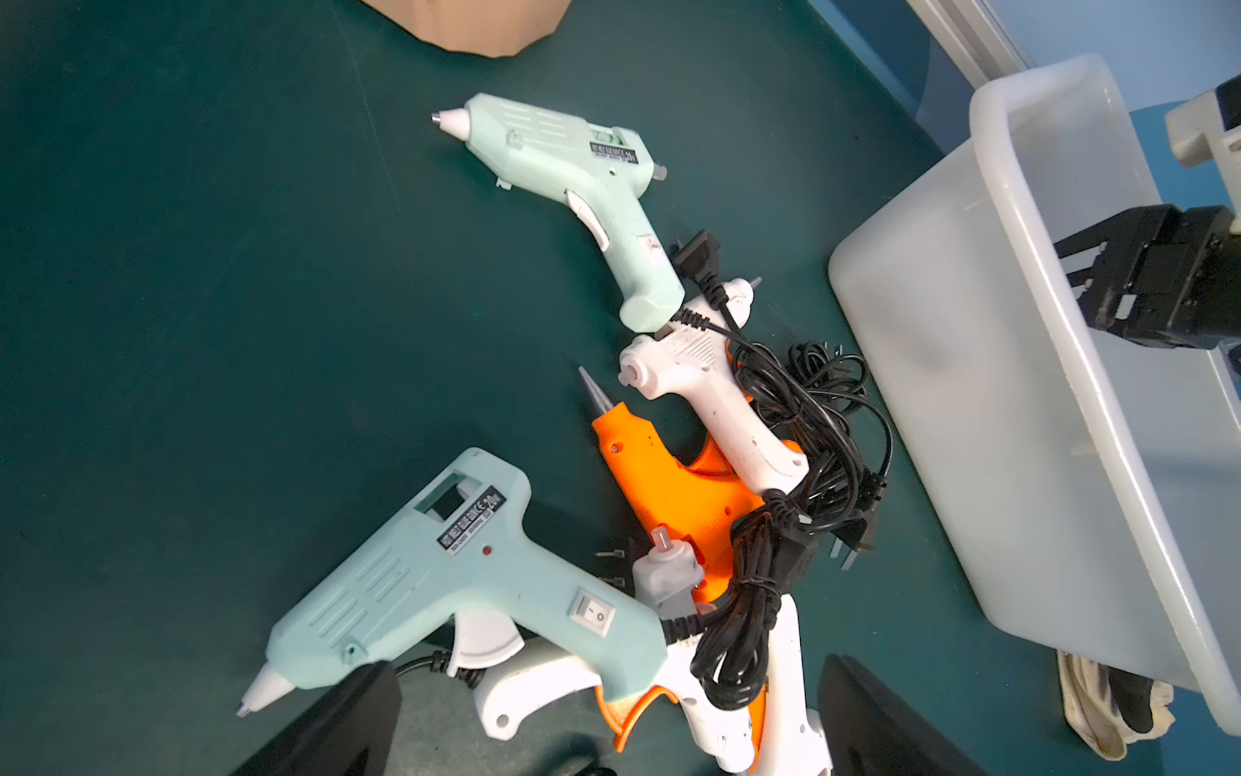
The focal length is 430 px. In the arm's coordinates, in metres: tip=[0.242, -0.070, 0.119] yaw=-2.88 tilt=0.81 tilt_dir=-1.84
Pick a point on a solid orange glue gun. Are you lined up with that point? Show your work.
Solid orange glue gun: pixel (695, 499)
Going straight down, the gripper lands at: (520, 609)
Offset right in the picture ≈ 0.089 m
Offset up in the picture ≈ 0.037 m
Picture right, in the arm's axes = (cos(yaw), sin(yaw)) = (cos(-2.88), sin(-2.88)) = (-0.966, -0.259)
Picture up, in the arm's axes = (-sin(yaw), cos(yaw)) = (0.259, -0.966)
Move = offset right × picture right + offset up × picture up = 0.089 × (-0.966, -0.259) + 0.037 × (0.259, -0.966) = (-0.076, -0.059) m
New position = tip + move = (0.242, -0.070) + (-0.076, -0.059) = (0.166, -0.129) m
Distance to move = √((-0.076)² + (-0.059)²) = 0.096 m
Lined up (within 0.02 m)? 0.096 ≥ 0.02, so no
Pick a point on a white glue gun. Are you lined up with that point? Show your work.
White glue gun: pixel (678, 362)
Going straight down, the gripper lands at: (520, 609)
Offset right in the picture ≈ 0.077 m
Offset up in the picture ≈ 0.099 m
Picture right, in the arm's axes = (cos(yaw), sin(yaw)) = (cos(-2.88), sin(-2.88)) = (-0.966, -0.259)
Picture up, in the arm's axes = (-sin(yaw), cos(yaw)) = (0.259, -0.966)
Move = offset right × picture right + offset up × picture up = 0.077 × (-0.966, -0.259) + 0.099 × (0.259, -0.966) = (-0.049, -0.116) m
New position = tip + move = (0.242, -0.070) + (-0.049, -0.116) = (0.193, -0.186) m
Distance to move = √((-0.049)² + (-0.116)²) = 0.126 m
Lined up (within 0.02 m)? 0.126 ≥ 0.02, so no
